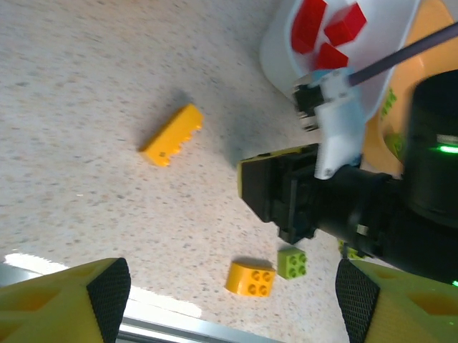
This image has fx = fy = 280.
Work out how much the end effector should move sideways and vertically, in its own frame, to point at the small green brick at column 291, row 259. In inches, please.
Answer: Go 2.9 inches to the right and 7.1 inches down.
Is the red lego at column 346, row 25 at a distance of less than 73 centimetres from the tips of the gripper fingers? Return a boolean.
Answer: True
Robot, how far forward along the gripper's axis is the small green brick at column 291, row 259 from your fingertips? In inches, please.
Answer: Around 7.5 inches to go.
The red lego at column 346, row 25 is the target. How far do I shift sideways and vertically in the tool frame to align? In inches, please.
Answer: To center the red lego at column 346, row 25 on the tool axis, the gripper moves 5.5 inches to the right and 3.1 inches up.
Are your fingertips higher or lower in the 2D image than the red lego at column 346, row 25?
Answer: The fingertips are lower in the 2D image.
